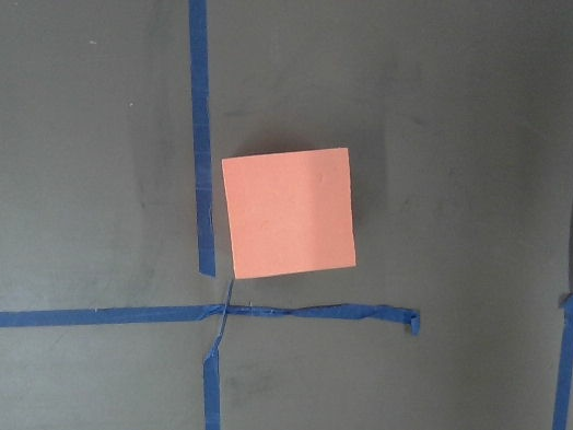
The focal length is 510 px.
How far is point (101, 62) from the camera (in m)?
0.283
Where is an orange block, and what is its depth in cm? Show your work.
Location: (288, 199)
Edge pixels: (229, 218), (350, 207)
Size in the image = √((350 - 229)² + (218 - 207)²) = 121 px
Actual size ≈ 5.9 cm
Distance from the camera = focal length × actual size / size in the image = 510 × 5.9 / 121 = 24.9 cm
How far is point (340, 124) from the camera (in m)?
0.297
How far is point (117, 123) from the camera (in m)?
0.289
